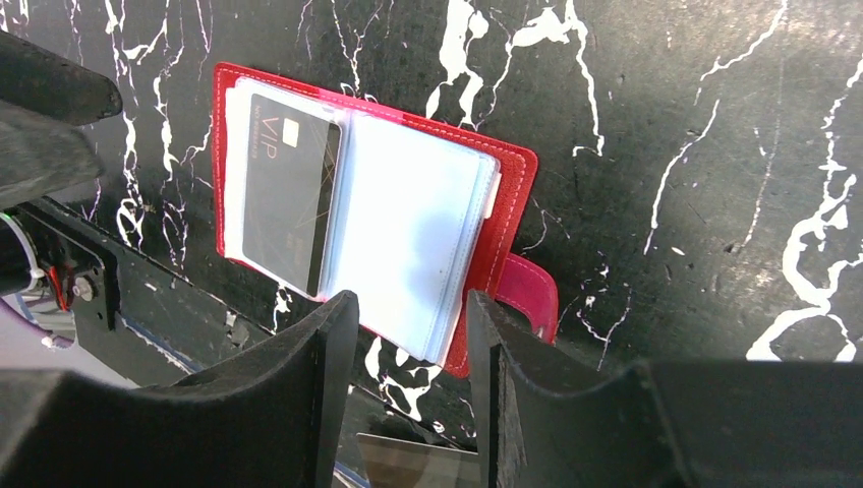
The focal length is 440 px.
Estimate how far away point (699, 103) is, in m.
0.138
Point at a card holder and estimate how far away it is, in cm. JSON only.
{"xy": [486, 165], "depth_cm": 16.2}
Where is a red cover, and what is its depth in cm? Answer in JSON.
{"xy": [516, 158], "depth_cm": 16.5}
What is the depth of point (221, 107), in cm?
21.4
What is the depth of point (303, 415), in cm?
8.4
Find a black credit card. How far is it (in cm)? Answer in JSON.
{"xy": [295, 139], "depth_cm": 19.3}
